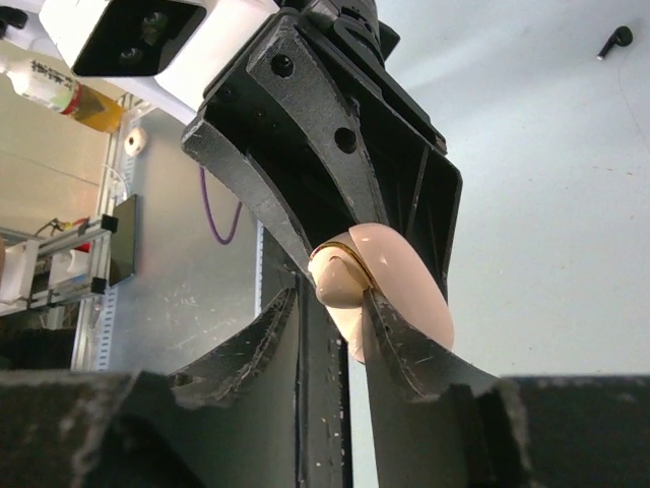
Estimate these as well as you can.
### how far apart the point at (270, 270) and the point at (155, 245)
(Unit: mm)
Roughly 279 mm.

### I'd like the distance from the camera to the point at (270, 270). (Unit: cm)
Roughly 57.1 cm.

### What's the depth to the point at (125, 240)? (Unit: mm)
Roughly 791 mm.

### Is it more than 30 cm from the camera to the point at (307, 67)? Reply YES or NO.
NO.

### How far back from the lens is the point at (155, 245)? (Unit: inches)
Roughly 29.3 in.

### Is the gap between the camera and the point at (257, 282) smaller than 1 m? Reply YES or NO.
YES.

